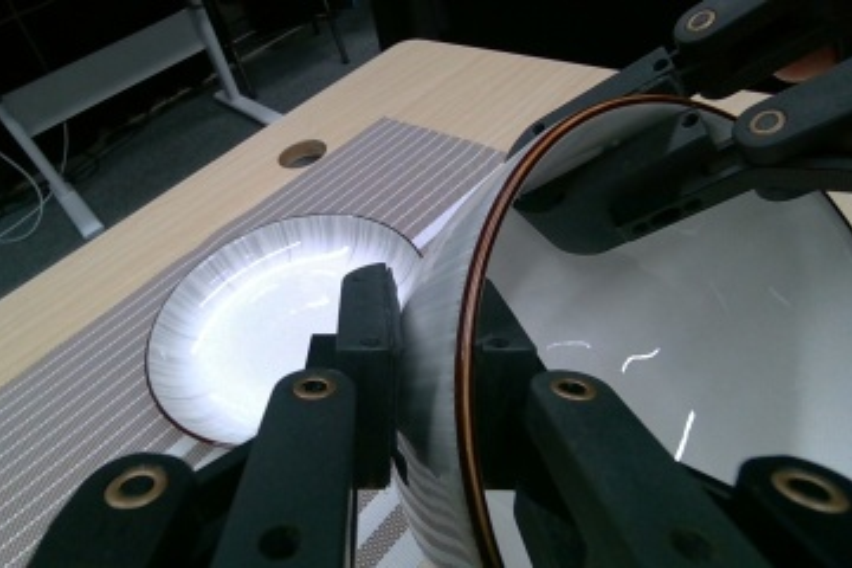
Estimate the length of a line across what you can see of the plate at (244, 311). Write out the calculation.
Physical size ≈ 17.9 cm
Edge pixels: (162, 407), (369, 220)
Size in the image = √((369 − 162)² + (407 − 220)²) = 279 px
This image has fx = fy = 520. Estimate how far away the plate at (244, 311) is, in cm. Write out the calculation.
Depth = focal length × physical size ÷ size in the image = 520 × 17.9 ÷ 279 = 33.4 cm
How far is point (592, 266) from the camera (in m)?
0.142
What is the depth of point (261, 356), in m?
0.329
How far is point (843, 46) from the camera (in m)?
0.105
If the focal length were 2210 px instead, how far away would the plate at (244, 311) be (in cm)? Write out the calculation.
Depth = focal length × physical size ÷ size in the image = 2210 × 17.9 ÷ 279 = 141.8 cm
